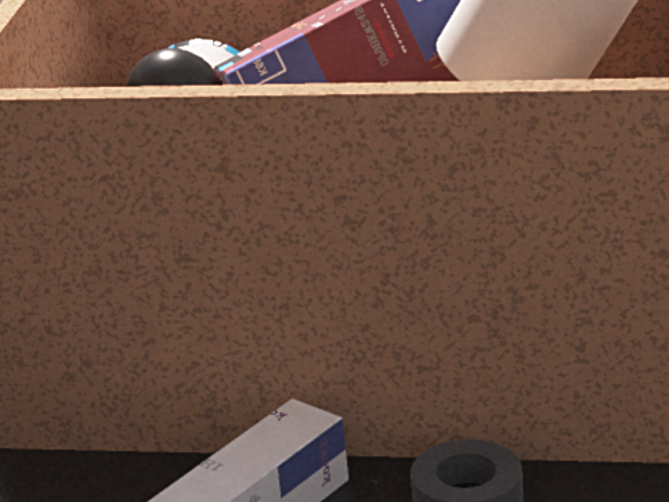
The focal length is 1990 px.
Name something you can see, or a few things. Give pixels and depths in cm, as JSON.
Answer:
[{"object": "mug", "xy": [538, 0], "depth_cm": 105.2}]

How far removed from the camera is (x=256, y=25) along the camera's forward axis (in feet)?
4.286

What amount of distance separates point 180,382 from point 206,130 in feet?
0.516

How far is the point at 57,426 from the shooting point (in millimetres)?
1131

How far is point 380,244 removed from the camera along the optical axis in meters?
1.042

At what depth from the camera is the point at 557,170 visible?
39.60 inches

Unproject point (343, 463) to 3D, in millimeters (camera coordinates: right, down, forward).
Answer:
(5, 115, 1080)

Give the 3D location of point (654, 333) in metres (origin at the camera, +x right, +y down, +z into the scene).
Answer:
(0.167, 0.043, 1.043)

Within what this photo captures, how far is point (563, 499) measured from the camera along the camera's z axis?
1.057 m

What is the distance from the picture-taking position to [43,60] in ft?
3.926

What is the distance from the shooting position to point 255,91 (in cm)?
101.5

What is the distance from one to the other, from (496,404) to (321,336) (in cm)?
10.2

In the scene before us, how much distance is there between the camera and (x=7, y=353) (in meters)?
1.112

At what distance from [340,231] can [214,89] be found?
0.327 feet
